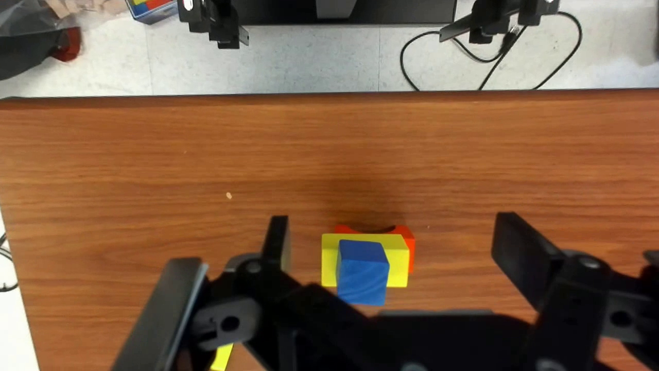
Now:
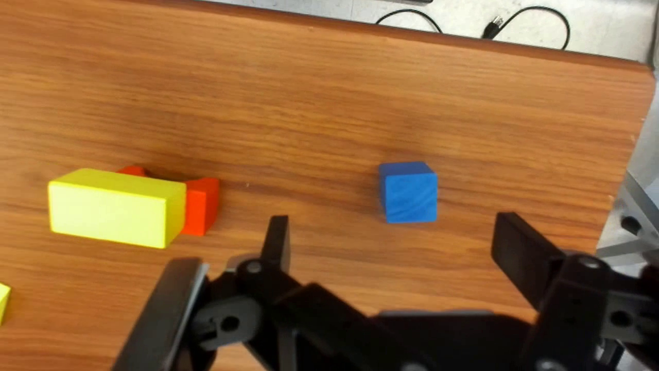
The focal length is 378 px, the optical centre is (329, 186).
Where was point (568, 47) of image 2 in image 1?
[581, 45]
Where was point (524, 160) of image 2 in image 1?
[646, 176]
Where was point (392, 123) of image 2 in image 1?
[541, 163]
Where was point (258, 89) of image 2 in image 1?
[436, 153]
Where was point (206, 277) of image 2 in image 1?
on the gripper
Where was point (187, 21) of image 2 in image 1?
[382, 111]
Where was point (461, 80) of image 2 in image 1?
[593, 123]
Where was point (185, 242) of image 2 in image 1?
hidden
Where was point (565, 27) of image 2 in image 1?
[576, 26]
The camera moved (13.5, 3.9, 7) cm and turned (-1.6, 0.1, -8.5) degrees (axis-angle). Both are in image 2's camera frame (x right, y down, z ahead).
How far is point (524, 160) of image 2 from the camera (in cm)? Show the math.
Same point in image 1: (646, 176)
Lens distortion: small
Corrected for the turn = (646, 176) rotated by (1.6, -0.1, 8.5) degrees = (643, 212)
Disparity in x = 643 - 524 = 119 px
Pixels from centre = 643 - 329 = 314 px
Depth = (focal length · move right - pixels from centre · move ahead) / disparity = (378 · 13.5 - 314 · 7) / 119 = (5103 - 2198) / 119 = 2905 / 119 = 24.4 cm
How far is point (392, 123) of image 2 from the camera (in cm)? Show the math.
Same point in image 1: (541, 163)
Lens distortion: small
Corrected for the turn = (541, 163) rotated by (1.6, -0.1, 8.5) degrees = (542, 184)
Disparity in x = 542 - 392 = 150 px
Pixels from centre = 542 - 329 = 213 px
Depth = (focal length · move right - pixels from centre · move ahead) / disparity = (378 · 13.5 - 213 · 7) / 150 = (5103 - 1491) / 150 = 3612 / 150 = 24.1 cm
